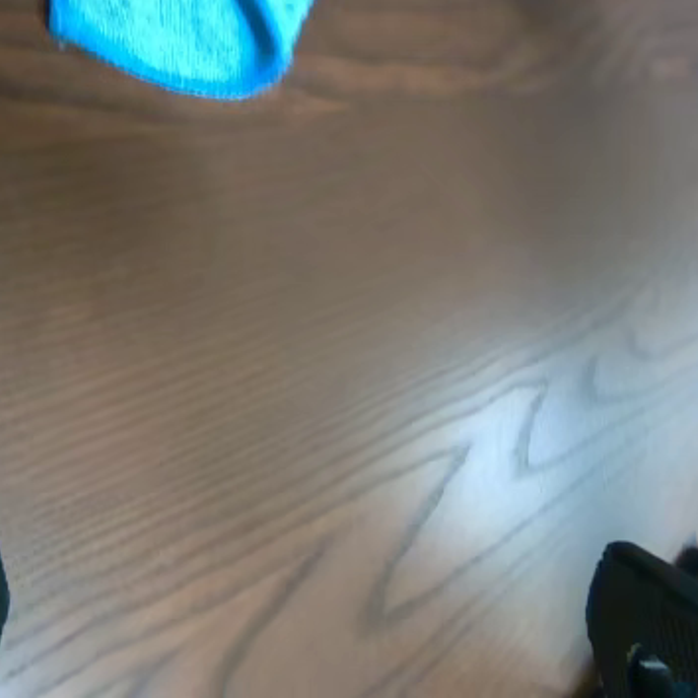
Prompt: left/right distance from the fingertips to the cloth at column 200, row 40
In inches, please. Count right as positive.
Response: -1.3

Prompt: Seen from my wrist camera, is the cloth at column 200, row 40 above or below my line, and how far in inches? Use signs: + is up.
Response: +2.7

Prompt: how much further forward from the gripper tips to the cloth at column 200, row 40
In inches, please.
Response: 7.8

